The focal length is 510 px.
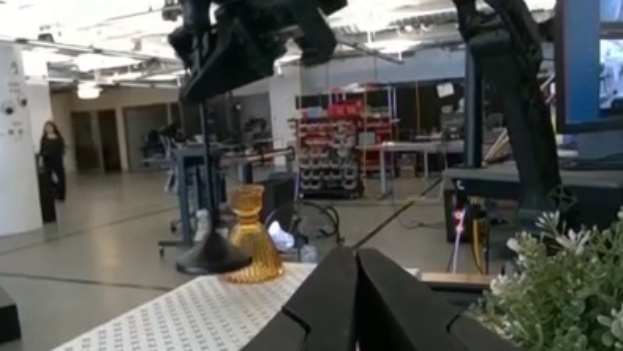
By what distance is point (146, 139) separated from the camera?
5.407m

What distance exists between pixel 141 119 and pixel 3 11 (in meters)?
1.609

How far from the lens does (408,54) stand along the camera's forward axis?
16.788 ft

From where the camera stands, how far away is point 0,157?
14.175 feet

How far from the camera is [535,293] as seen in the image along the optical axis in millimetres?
289

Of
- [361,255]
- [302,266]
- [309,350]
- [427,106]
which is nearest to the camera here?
[309,350]

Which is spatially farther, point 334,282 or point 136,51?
point 136,51

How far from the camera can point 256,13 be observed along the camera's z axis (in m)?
0.436

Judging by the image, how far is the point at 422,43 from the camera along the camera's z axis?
5029mm

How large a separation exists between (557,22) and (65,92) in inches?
215.12

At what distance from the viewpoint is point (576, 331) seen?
0.271 meters

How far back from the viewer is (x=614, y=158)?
1.058 meters

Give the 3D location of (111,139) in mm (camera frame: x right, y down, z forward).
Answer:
(-2137, -380, 5450)

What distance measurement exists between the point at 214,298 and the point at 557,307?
25.1cm

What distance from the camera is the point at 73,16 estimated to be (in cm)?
500.4

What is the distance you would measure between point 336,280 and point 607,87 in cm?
100.1

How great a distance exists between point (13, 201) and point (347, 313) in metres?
5.036

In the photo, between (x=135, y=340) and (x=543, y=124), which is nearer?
(x=135, y=340)

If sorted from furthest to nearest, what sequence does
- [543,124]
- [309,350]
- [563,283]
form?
[543,124] → [563,283] → [309,350]

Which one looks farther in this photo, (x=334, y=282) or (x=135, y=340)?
(x=135, y=340)

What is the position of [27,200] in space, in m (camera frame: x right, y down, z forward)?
(-2.492, 0.215, 4.456)

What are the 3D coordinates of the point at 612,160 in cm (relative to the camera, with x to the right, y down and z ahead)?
(61.4, -3.1, 104.2)

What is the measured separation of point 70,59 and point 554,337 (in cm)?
564.1
